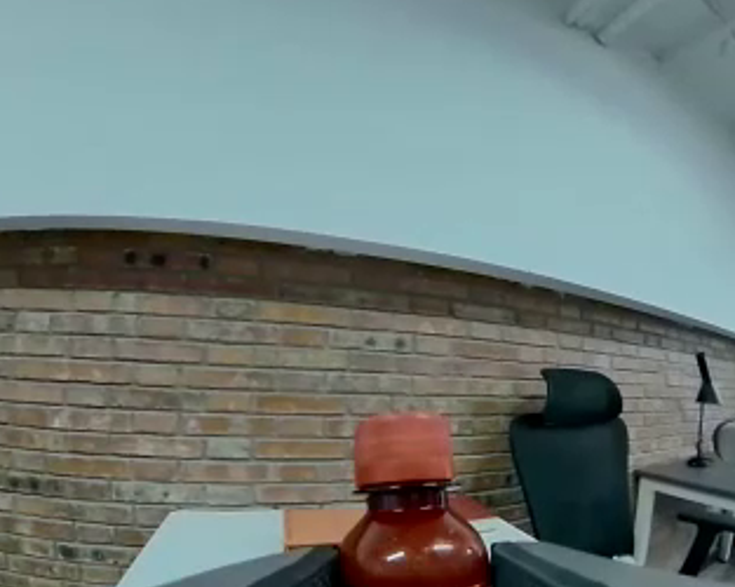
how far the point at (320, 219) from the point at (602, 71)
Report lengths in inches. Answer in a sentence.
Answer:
The actual distance between the point at (320, 219) and the point at (602, 71) is close to 56.8 inches.
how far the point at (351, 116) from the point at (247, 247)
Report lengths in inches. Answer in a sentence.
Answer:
The actual distance between the point at (351, 116) and the point at (247, 247) is close to 16.6 inches.
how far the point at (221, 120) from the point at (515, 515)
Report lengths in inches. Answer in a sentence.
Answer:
The actual distance between the point at (221, 120) and the point at (515, 515) is close to 53.9 inches.
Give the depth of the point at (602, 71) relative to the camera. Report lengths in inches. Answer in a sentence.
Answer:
The camera is separated from the point at (602, 71) by 50.7 inches.
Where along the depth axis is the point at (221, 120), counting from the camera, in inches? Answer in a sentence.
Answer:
The range from the camera to the point at (221, 120) is 32.4 inches.
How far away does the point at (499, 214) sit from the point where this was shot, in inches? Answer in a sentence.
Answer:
Along the camera's viewing axis, the point at (499, 214) is 37.7 inches out.
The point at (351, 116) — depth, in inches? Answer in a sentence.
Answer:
The image puts the point at (351, 116) at a depth of 35.7 inches.
